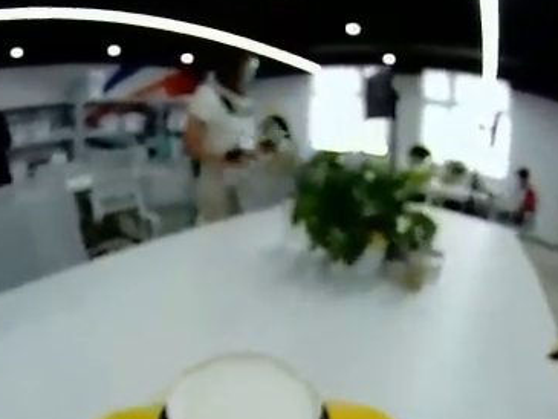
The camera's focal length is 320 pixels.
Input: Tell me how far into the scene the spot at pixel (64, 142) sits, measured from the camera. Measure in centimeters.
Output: 402.5
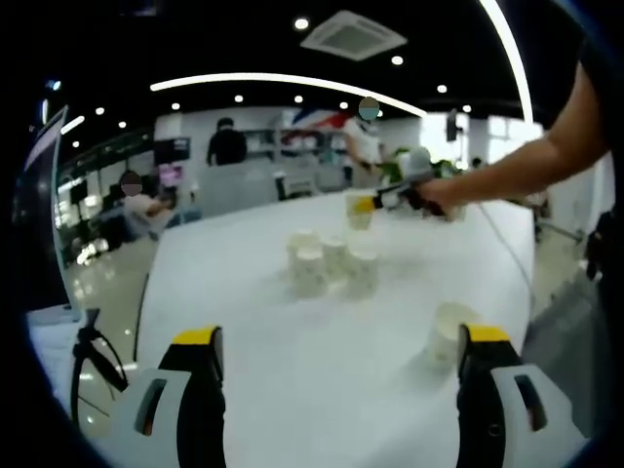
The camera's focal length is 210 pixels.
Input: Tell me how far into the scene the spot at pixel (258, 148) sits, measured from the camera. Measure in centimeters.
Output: 457.8
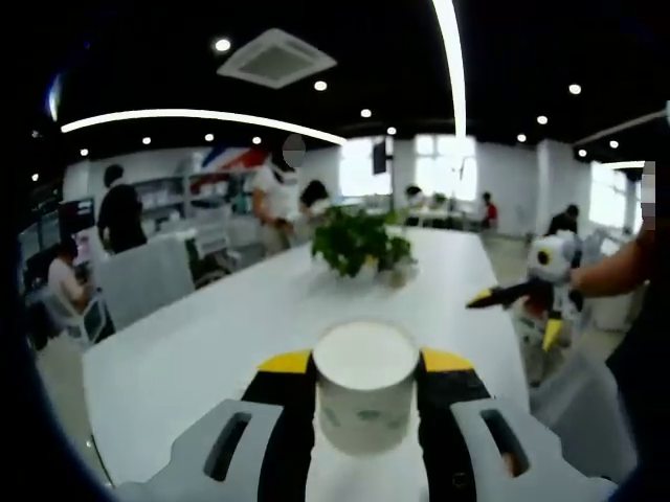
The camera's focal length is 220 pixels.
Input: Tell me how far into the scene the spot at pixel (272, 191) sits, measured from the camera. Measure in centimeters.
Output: 139.6
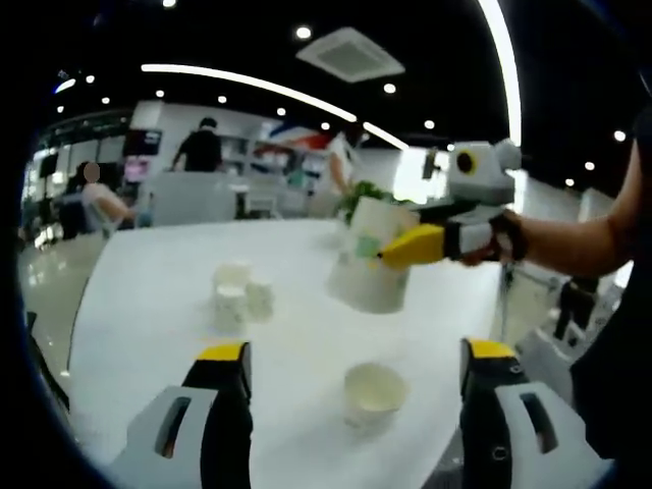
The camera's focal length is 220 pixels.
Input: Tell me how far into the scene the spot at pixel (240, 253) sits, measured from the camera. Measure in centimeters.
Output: 68.6
